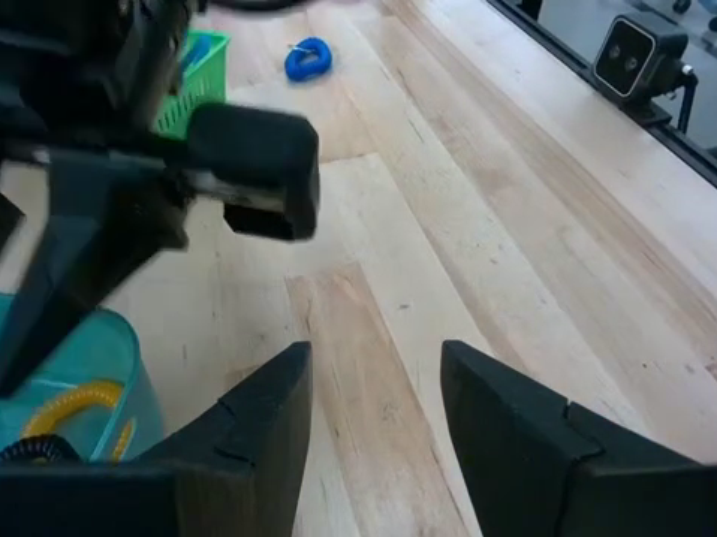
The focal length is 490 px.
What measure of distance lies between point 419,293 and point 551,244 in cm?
8.6

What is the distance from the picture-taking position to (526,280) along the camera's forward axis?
0.876 ft

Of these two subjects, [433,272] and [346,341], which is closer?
[346,341]

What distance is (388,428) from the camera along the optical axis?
21.4cm

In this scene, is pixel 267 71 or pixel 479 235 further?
pixel 267 71

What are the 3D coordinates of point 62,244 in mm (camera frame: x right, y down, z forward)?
(-87, -7, 137)

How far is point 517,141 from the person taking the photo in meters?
0.347

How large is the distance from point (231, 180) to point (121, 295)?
0.160 m

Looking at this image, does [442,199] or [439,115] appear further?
[439,115]

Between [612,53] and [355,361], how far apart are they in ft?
0.989

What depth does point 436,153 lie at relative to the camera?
0.340 metres

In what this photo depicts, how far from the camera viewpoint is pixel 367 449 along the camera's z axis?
209mm

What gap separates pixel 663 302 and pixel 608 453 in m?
0.234

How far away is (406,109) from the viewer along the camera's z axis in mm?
375

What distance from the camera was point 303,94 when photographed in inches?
15.49

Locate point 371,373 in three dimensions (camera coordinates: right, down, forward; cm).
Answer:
(0.6, 5.0, 23.2)

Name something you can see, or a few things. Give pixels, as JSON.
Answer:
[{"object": "yellow coiled band", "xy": [77, 404]}]

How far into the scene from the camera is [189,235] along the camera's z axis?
293 millimetres
